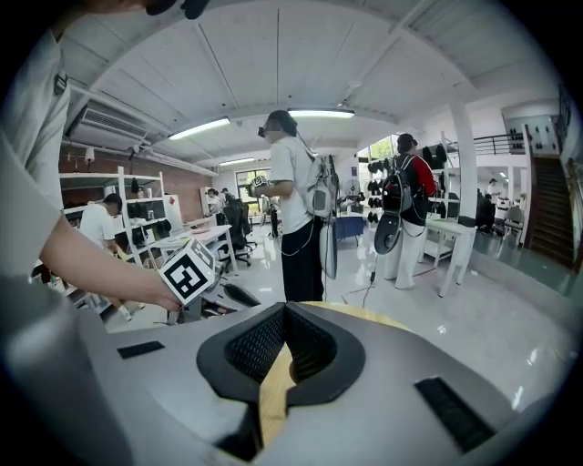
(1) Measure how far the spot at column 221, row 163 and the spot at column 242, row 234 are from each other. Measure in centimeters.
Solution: 328.5 centimeters.
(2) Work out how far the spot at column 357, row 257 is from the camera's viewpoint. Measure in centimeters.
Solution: 225.6 centimeters.
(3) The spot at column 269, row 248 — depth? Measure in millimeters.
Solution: 2993 millimeters.
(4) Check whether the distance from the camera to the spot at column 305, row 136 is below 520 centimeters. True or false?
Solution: True.
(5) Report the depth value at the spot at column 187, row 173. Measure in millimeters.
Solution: 3667 millimeters.
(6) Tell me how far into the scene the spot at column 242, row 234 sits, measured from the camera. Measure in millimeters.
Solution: 2391 millimeters.
